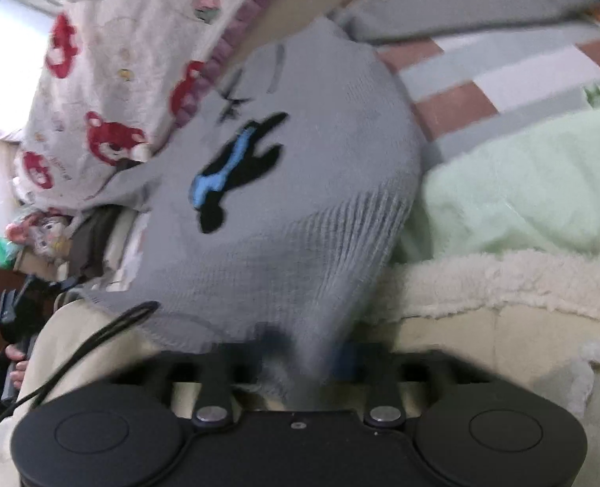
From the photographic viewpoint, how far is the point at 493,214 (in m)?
0.109

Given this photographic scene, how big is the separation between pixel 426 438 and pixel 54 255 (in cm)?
131.5

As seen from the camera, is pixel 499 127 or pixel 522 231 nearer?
pixel 522 231

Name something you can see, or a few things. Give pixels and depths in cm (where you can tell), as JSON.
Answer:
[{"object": "pale green quilt", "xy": [517, 187], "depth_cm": 10.2}, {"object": "black cable", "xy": [85, 347]}]

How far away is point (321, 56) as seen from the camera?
12.90 inches

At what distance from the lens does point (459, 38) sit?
221 mm

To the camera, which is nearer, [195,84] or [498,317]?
[498,317]

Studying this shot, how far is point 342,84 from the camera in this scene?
27.9cm

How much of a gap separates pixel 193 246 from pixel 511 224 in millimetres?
353

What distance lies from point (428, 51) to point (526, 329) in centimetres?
29.2

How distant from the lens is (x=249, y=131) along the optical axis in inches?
15.06

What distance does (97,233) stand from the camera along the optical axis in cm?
62.9

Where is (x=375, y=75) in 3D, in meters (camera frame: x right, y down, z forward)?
(0.074, -0.168, 0.250)

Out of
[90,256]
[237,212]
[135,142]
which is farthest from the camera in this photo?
[135,142]

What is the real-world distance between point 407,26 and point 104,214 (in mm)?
775

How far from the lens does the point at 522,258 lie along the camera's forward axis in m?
0.093

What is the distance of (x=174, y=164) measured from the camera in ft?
1.970

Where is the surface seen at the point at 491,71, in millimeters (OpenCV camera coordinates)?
(167, -155, 182)
